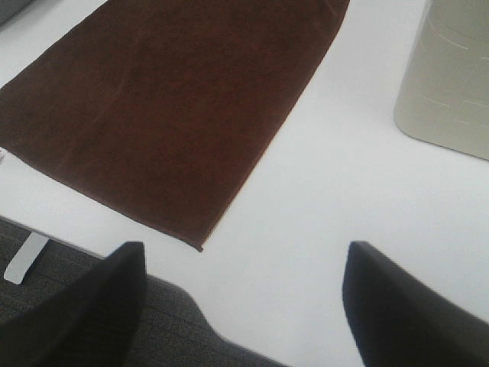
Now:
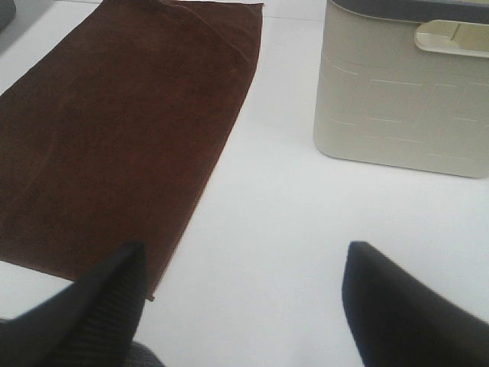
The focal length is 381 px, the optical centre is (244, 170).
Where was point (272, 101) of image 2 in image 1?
[353, 63]
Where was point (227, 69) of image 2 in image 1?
[309, 22]
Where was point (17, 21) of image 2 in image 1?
out of view
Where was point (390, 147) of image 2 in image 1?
[483, 136]
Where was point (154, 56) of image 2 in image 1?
out of view
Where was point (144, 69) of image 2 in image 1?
[222, 11]
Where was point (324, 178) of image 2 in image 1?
[397, 158]
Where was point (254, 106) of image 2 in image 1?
[333, 67]
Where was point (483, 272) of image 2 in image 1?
out of view
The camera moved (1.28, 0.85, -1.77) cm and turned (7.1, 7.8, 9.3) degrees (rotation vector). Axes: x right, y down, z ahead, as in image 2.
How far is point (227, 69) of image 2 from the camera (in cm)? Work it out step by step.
Same point in image 1: (309, 22)
Lens distortion: small
Corrected for the turn = (309, 22) rotated by (-7.1, -7.8, -9.3) degrees = (235, 71)
Shift in x = 235 - 227 = 8 px, too small to triangulate
Depth ≈ 57.9 cm
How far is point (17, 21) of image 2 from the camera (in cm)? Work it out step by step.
Same point in image 1: out of view, so can't triangulate
Depth ≈ 67.1 cm
